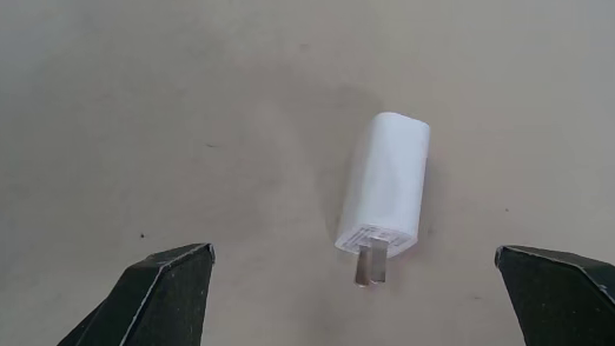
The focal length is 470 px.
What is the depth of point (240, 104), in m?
0.203
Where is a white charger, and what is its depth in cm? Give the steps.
Position in the image: (378, 226)
Opposite edges: (368, 284), (401, 115)
Span in pixels = sqrt((401 - 368)^2 + (284 - 115)^2) = 172 px
Actual span: about 6.9 cm
Depth = focal length * actual span / span in pixels = 470 * 6.9 / 172 = 18.9 cm
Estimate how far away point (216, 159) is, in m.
0.192
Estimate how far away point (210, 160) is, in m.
0.191
